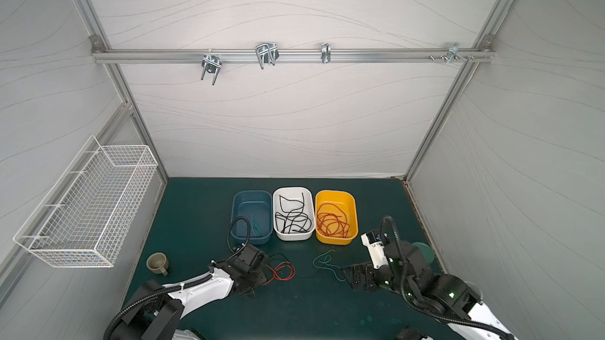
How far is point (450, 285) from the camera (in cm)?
50.3
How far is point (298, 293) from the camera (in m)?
0.881
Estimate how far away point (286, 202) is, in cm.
114.7
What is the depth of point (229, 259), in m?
0.716
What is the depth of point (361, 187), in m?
1.205
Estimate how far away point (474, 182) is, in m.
0.866
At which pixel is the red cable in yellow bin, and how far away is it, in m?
(332, 221), 1.070 m
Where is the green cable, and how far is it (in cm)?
(329, 269), 93.2 cm
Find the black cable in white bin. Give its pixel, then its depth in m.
(292, 218), 1.069 m
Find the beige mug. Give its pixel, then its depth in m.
(157, 262), 0.934 m
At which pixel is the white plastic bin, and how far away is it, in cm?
(293, 219), 106.9 cm
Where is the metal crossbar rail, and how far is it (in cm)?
(211, 58), 79.0 cm
